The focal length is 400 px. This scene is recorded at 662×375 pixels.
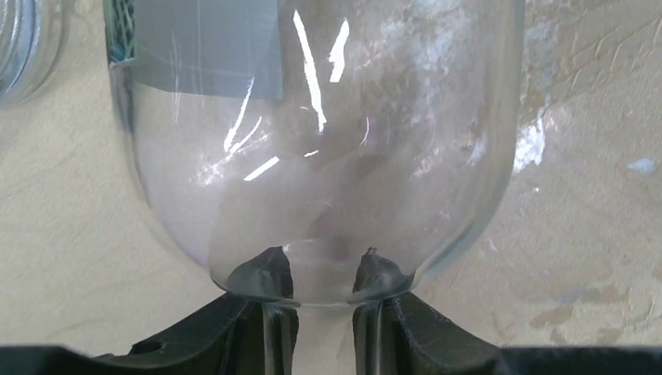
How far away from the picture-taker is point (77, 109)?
17.4 cm

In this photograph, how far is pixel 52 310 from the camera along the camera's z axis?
0.20 m

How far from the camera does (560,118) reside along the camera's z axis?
0.15 m

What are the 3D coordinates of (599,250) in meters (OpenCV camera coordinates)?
(0.114, 0.026, 0.162)

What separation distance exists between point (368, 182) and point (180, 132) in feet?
0.26

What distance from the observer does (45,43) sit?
16.2 cm

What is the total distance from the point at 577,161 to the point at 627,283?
2.38 inches

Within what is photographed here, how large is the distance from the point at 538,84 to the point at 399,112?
54 mm

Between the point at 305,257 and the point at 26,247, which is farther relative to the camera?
the point at 26,247

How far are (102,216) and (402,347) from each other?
164 millimetres

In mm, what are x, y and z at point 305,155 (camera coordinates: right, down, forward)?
(-10, -13, 164)

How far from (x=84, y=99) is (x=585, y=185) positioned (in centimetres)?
21.1

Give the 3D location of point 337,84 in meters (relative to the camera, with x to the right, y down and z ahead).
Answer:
(0.003, -0.039, 0.153)

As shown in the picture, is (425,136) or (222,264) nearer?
(425,136)

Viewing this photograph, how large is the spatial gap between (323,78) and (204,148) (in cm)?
5.8

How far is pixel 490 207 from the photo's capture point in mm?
163

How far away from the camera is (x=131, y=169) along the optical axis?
177 millimetres

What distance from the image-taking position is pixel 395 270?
173 mm

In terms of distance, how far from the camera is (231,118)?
6.43 inches

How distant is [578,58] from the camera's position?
0.15m
